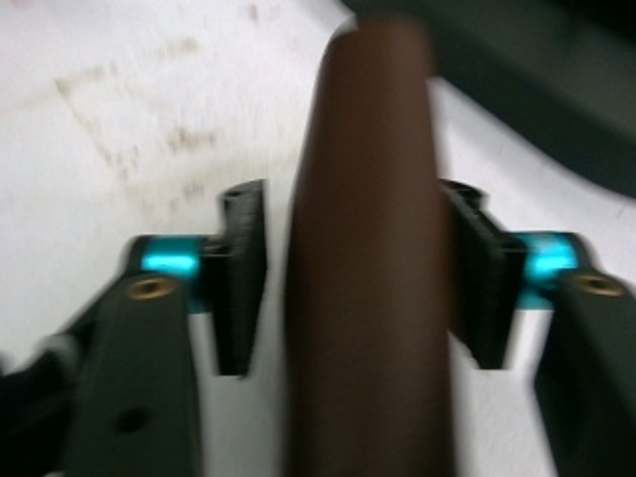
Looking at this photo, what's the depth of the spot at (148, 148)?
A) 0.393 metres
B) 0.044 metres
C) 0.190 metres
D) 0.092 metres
C) 0.190 metres
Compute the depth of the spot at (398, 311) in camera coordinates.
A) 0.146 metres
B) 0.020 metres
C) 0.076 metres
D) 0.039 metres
C) 0.076 metres
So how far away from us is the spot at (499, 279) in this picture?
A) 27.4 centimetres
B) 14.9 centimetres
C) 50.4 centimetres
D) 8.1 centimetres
D) 8.1 centimetres
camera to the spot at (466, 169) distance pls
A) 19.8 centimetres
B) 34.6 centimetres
A) 19.8 centimetres
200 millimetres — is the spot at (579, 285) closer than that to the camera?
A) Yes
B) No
A) Yes
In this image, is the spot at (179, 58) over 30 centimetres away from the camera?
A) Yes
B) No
B) No
